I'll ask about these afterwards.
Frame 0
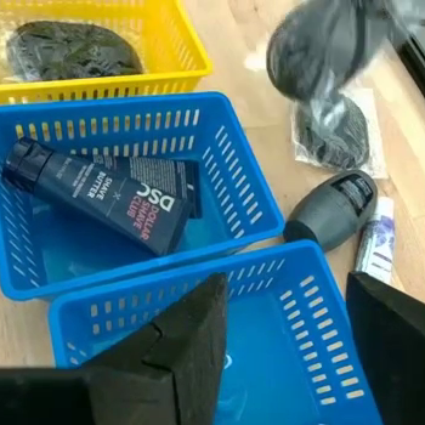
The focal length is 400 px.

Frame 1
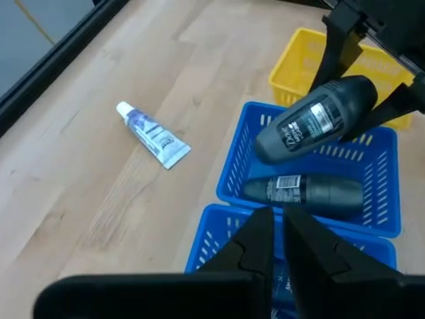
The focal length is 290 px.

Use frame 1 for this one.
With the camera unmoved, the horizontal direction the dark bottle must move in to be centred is left.
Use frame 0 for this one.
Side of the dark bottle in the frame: left.
